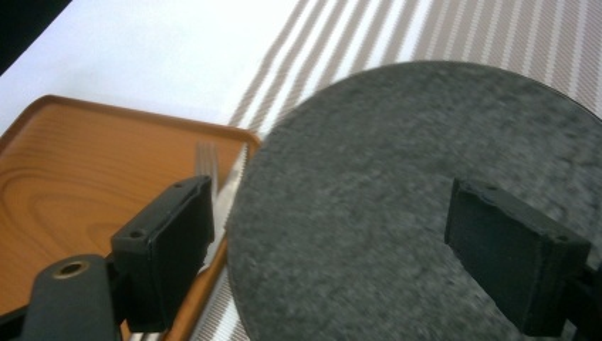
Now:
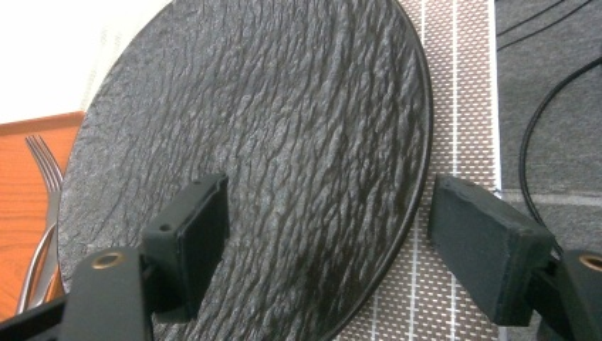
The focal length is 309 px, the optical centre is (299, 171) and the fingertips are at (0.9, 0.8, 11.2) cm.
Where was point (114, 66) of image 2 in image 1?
[301, 105]
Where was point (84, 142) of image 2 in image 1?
[259, 164]
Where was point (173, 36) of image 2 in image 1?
[365, 97]
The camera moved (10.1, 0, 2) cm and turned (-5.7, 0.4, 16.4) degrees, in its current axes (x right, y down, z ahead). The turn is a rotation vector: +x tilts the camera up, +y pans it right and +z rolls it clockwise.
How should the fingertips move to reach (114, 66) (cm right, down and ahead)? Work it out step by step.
Match in image 1: (301, 105)
Lens distortion: small
With the camera's turn undone = (301, 105) rotated by (5.7, -0.4, -16.4) degrees = (275, 75)
Disparity in x = 275 - 114 = 161 px
Pixels from centre = 275 - 299 = -24 px
Depth = (focal length · move right - pixels from centre · move ahead) / disparity = (309 · 10.1 - (-24) · 2) / 161 = (3120.9 - (-48)) / 161 = 3168.9 / 161 = 19.7 cm
Right of the camera = (x - centre x) · depth / focal length = (114 - 299) · 19.7 / 309 = -11.8 cm
Down from the camera = (y - centre y) · depth / focal length = (66 - 171) · 19.7 / 309 = -6.7 cm
From the fingertips = (right, down, depth) - fingertips = (-11.8, -6.7, 19.7) - (0.9, 0.8, 11.2) = (-12.7, -7.5, 8.5) cm
Between the fingers? no
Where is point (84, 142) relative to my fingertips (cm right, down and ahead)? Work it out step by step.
Match in image 1: (259, 164)
Lens distortion: small
With the camera's turn undone = (259, 164) rotated by (5.7, -0.4, -16.4) degrees = (252, 145)
Disparity in x = 252 - 84 = 168 px
Pixels from centre = 252 - 299 = -47 px
Depth = (focal length · move right - pixels from centre · move ahead) / disparity = (309 · 10.1 - (-47) · 2) / 168 = (3120.9 - (-94)) / 168 = 3214.9 / 168 = 19.1 cm
Right of the camera = (x - centre x) · depth / focal length = (84 - 299) · 19.1 / 309 = -13.3 cm
Down from the camera = (y - centre y) · depth / focal length = (142 - 171) · 19.1 / 309 = -1.8 cm
From the fingertips = (right, down, depth) - fingertips = (-13.3, -1.8, 19.1) - (0.9, 0.8, 11.2) = (-14.2, -2.6, 7.9) cm
Between the fingers? no
